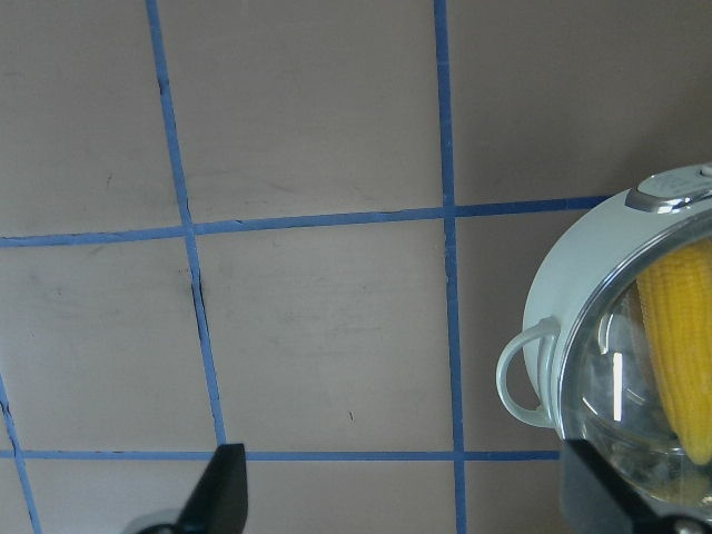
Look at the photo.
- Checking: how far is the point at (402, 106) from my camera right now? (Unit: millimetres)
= 432
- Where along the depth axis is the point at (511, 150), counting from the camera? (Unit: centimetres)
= 43.0
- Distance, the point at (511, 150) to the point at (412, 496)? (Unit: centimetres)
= 35.0
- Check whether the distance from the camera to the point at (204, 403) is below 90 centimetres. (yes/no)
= yes
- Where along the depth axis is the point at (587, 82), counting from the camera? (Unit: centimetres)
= 41.0
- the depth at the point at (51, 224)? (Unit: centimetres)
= 49.9
